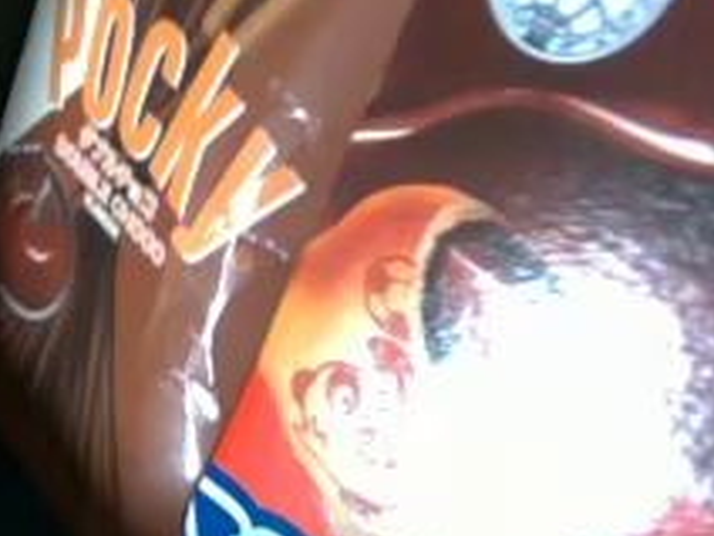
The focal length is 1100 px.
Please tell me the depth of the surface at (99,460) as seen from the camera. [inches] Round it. around 7 inches
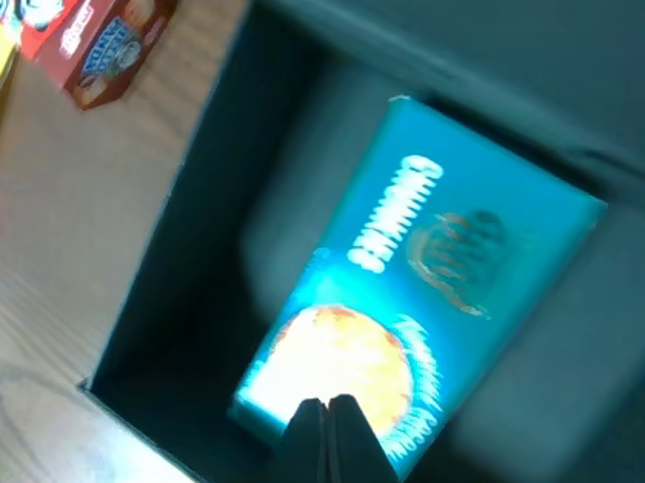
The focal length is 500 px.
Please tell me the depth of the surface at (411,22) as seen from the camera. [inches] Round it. around 6 inches
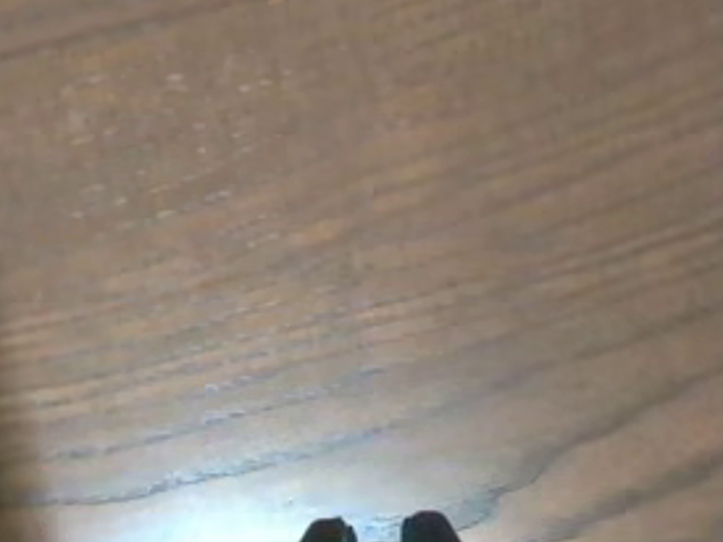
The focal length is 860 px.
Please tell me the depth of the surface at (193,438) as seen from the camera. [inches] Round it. around 11 inches
